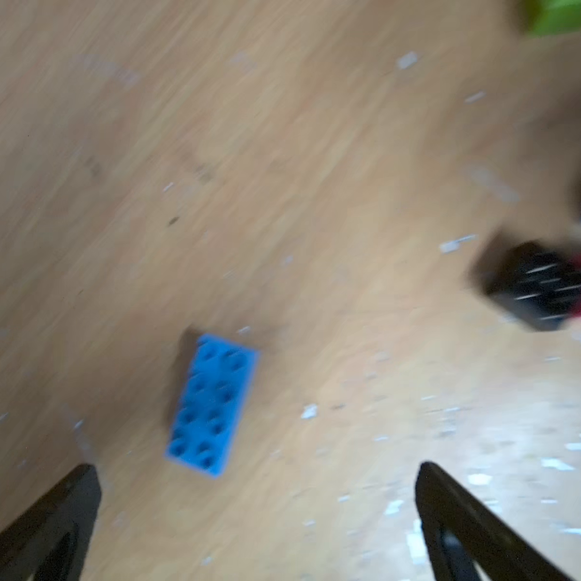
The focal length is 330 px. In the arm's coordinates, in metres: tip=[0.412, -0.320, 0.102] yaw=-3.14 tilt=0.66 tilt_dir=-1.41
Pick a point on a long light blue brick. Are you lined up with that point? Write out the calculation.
Long light blue brick: at (212, 405)
Spot straight below the gripper: (268, 420)
Offset right in the image ~ -0.027 m
Offset up in the image ~ 0.010 m
Image right, in the arm's axes = (cos(yaw), sin(yaw)) = (cos(-3.14), sin(-3.14)) = (-1.000, -0.002)
Image up, in the arm's axes = (-sin(yaw), cos(yaw)) = (0.002, -1.000)
Move = offset right * image right + offset up * image up = -0.027 * (-1.000, -0.002) + 0.010 * (0.002, -1.000) = (0.027, -0.010) m
New position = tip + move = (0.412, -0.320) + (0.027, -0.010) = (0.439, -0.330) m
Distance to move = sqrt(0.027**2 + (-0.010)**2) = 0.029 m
Lined up (within 0.02 m)? 0.029 >= 0.02, so no
